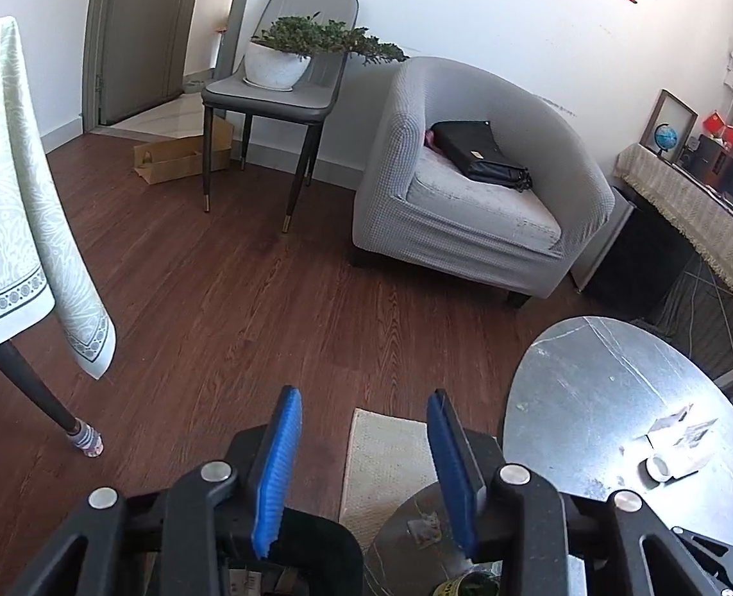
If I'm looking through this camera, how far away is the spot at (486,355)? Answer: It's about 110.4cm away.
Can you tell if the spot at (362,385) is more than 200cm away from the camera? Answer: No
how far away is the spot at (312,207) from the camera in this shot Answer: About 147.2cm.
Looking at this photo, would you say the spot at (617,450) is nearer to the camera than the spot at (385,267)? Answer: Yes
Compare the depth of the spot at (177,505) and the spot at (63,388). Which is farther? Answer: I'd go with the spot at (63,388).
